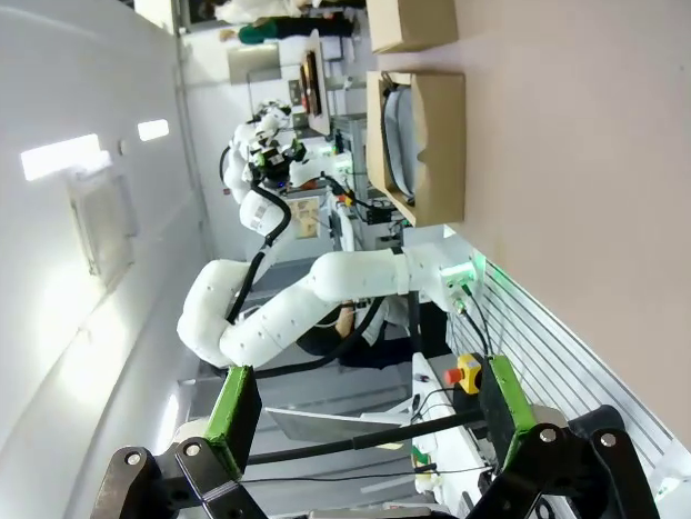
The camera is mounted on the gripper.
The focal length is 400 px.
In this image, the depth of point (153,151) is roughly 399 centimetres.
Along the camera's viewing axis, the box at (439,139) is 58 centimetres out.
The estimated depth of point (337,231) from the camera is 317 centimetres.
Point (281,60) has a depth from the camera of 501 centimetres.
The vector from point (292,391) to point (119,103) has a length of 322 centimetres.
